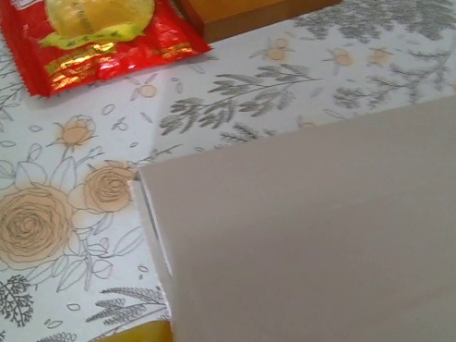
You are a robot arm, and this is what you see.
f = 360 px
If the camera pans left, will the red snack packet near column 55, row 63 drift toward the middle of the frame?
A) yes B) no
A
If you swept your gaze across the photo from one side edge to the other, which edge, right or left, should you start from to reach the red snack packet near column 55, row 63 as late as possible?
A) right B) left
A
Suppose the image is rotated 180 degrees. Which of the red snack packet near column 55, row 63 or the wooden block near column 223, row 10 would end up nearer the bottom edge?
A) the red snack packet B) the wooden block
B
